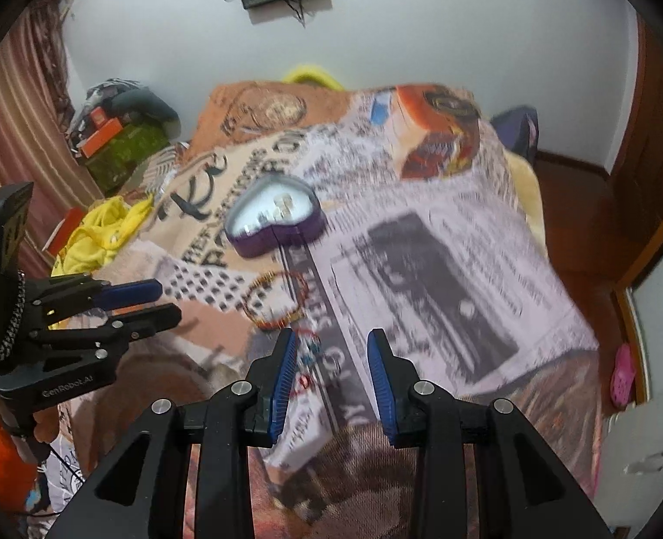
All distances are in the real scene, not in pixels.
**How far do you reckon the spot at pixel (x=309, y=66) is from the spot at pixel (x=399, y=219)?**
131.1 centimeters.

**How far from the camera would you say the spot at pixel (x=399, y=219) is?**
25.6 centimeters.

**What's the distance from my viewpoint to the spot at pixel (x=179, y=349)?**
19.9 centimeters.

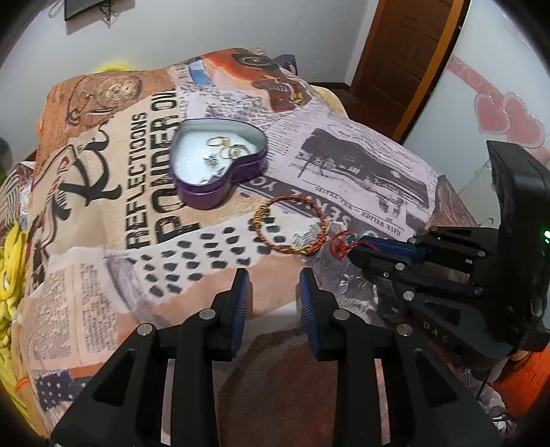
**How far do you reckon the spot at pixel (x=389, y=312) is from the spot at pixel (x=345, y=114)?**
50.5 centimeters.

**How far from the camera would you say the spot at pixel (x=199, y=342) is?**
6.1 centimeters.

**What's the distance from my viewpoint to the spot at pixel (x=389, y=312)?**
13.6 centimeters.

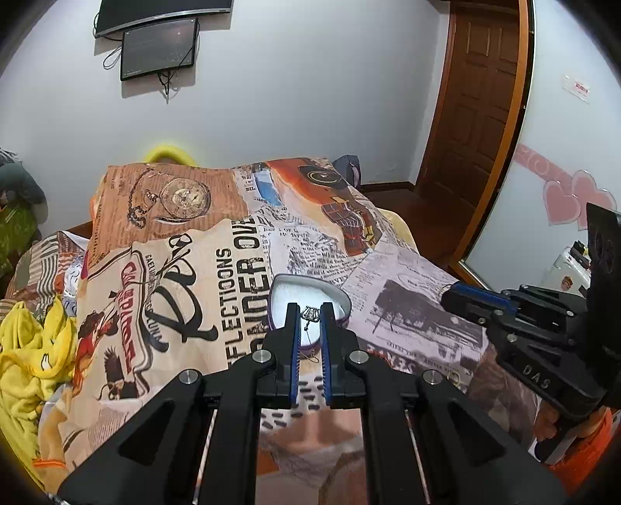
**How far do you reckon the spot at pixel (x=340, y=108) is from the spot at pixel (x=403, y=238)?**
123.7 centimeters.

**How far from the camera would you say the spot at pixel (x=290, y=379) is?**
7.0 centimeters.

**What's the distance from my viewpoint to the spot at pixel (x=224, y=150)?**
124.8 centimeters.

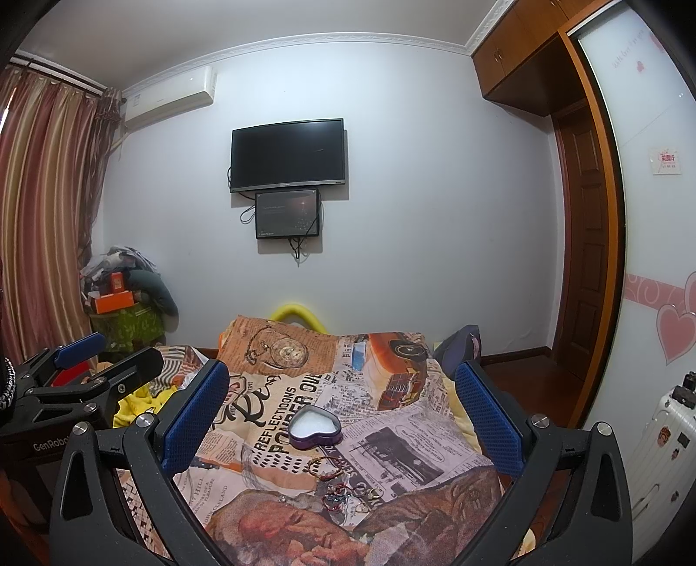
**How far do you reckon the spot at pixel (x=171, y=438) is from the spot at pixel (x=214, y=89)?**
221.9 centimeters.

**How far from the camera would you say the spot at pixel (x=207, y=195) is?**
159.4 centimeters.

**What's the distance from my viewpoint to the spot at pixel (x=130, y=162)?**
152.7 centimeters.

